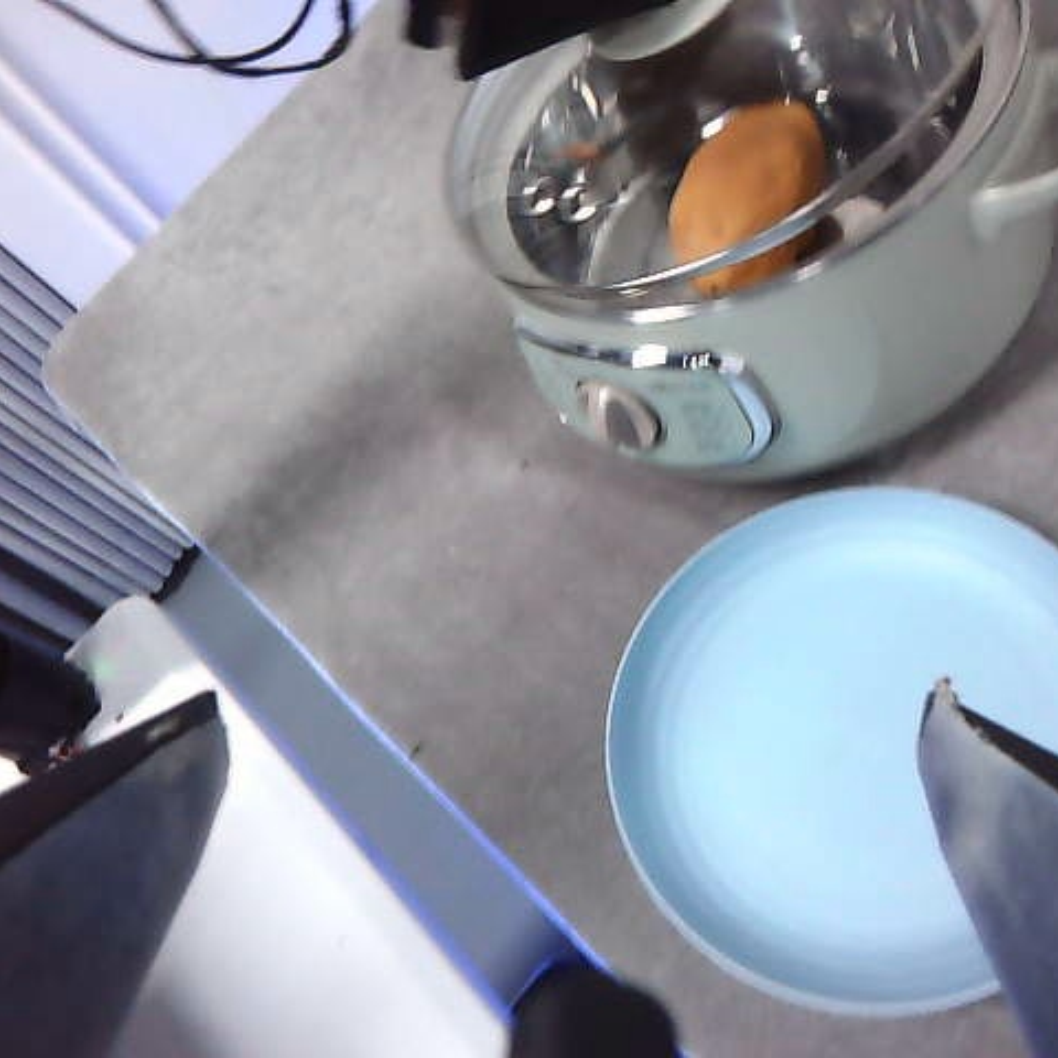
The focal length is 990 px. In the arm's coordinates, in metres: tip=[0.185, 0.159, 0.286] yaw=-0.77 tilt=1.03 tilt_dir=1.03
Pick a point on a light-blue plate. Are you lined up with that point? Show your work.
Light-blue plate: at (776, 671)
Going straight down, the gripper lands at: (849, 1036)
Gap right in the picture ≈ -0.008 m
Gap up in the picture ≈ 0.137 m
Picture right, in the arm's axes = (cos(yaw), sin(yaw)) = (cos(-0.77), sin(-0.77)) = (0.718, -0.696)
Picture up, in the arm's axes = (-sin(yaw), cos(yaw)) = (0.696, 0.718)
Move = gap right * picture right + gap up * picture up = -0.008 * (0.718, -0.696) + 0.137 * (0.696, 0.718) = (0.090, 0.104) m
Target = tip + move = (0.185, 0.159) + (0.090, 0.104) = (0.275, 0.263) m
Length of the move = sqrt(0.090^2 + 0.104^2) = 0.138 m
Lined up (within 0.02 m)? 0.138 >= 0.02, so no
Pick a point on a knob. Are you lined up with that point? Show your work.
Knob: at (627, 424)
Going straight down, the gripper lands at: (849, 1036)
Gap right in the picture ≈ -0.048 m
Gap up in the picture ≈ 0.221 m
Picture right, in the arm's axes = (cos(yaw), sin(yaw)) = (cos(-0.77), sin(-0.77)) = (0.718, -0.696)
Picture up, in the arm's axes = (-sin(yaw), cos(yaw)) = (0.696, 0.718)
Move = gap right * picture right + gap up * picture up = -0.048 * (0.718, -0.696) + 0.221 * (0.696, 0.718) = (0.119, 0.192) m
Target = tip + move = (0.185, 0.159) + (0.119, 0.192) = (0.304, 0.351) m
Length of the move = sqrt(0.119^2 + 0.192^2) = 0.226 m
Lined up (within 0.02 m)? 0.226 >= 0.02, so no
